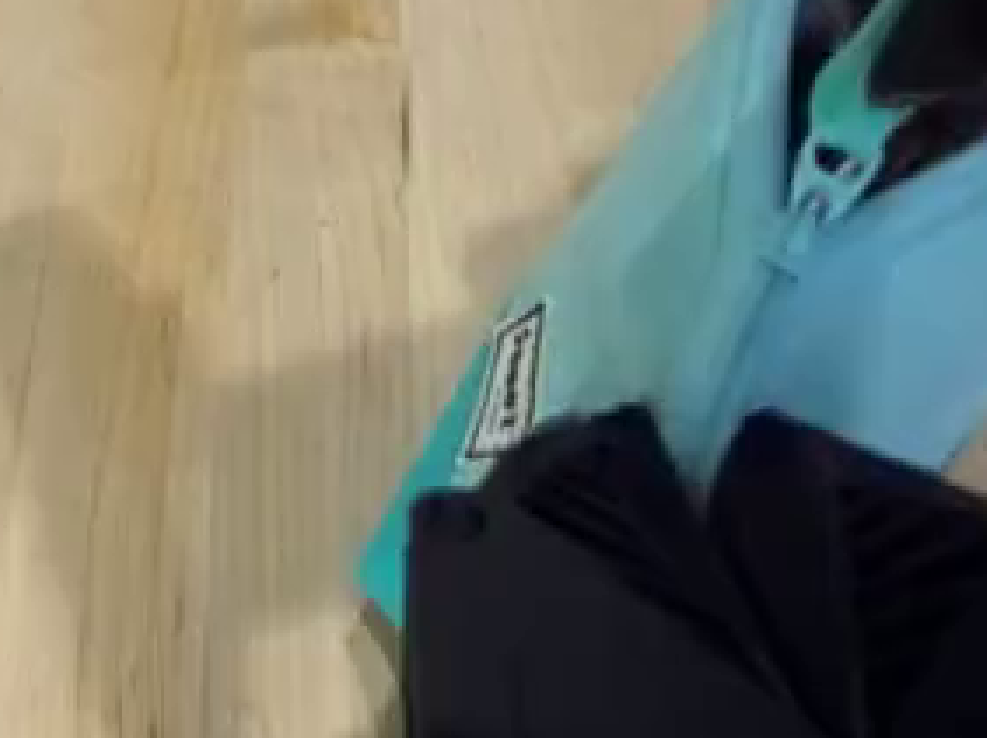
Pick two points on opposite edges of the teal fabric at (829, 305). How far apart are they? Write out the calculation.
Physical size ~ 7.2 cm
Endpoints: (625, 154), (982, 418)
Size in pixels = sqrt((982 - 625)**2 + (418 - 154)**2) = 444 px
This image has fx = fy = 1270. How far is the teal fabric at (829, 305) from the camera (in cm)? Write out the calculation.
Distance from the camera = focal length * physical size / size in pixels = 1270 * 7.2 / 444 = 20.6 cm
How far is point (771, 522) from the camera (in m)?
0.169
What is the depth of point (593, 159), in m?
0.342
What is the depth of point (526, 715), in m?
0.133
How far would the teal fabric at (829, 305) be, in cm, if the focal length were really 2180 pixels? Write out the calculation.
Distance from the camera = focal length * physical size / size in pixels = 2180 * 7.2 / 444 = 35.4 cm
